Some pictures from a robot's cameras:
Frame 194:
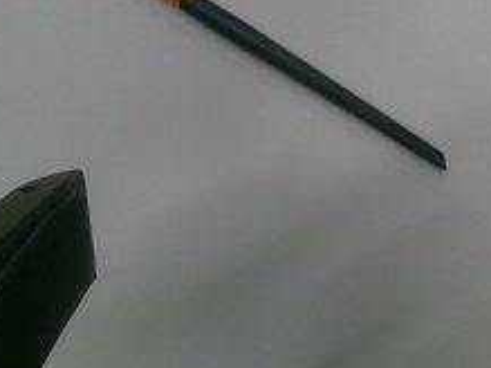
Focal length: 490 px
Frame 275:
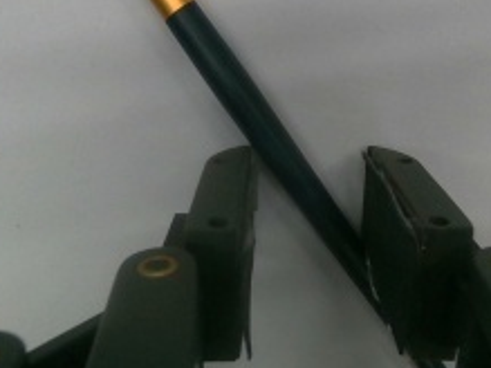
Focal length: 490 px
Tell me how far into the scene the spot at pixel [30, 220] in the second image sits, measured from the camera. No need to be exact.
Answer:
11 cm
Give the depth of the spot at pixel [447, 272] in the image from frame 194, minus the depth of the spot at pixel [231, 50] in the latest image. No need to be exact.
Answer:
7 cm
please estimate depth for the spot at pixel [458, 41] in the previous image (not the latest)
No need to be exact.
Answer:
17 cm
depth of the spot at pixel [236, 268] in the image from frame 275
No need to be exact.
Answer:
7 cm
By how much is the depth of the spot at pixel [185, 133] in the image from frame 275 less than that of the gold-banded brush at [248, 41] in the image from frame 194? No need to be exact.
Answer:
6 cm
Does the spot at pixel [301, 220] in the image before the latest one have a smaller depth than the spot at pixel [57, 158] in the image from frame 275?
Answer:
no
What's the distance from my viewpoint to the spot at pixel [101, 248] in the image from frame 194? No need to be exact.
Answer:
17 cm
